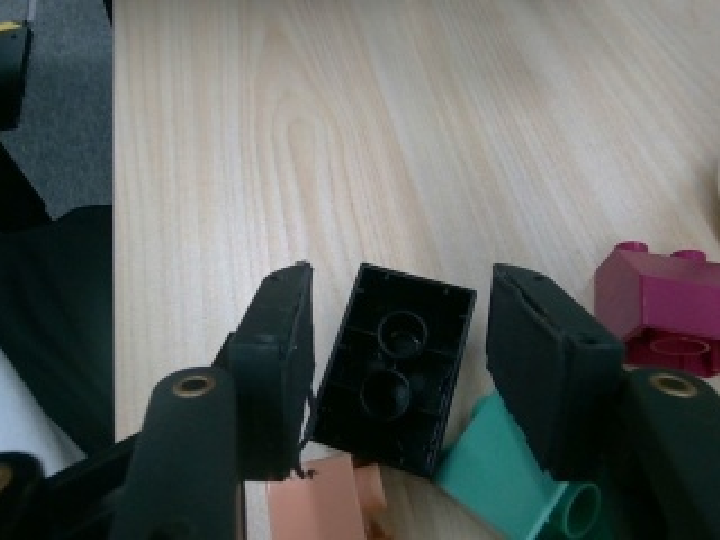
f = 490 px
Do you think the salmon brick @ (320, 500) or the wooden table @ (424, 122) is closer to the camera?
salmon brick

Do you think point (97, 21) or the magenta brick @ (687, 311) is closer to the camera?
magenta brick @ (687, 311)

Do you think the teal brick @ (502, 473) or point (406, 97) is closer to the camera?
teal brick @ (502, 473)

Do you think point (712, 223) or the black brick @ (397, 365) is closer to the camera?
black brick @ (397, 365)

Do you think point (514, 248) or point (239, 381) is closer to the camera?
point (239, 381)

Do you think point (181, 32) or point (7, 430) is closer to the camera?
point (7, 430)

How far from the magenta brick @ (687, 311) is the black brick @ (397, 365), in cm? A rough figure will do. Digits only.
7

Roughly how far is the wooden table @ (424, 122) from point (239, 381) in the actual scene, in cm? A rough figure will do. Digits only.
14

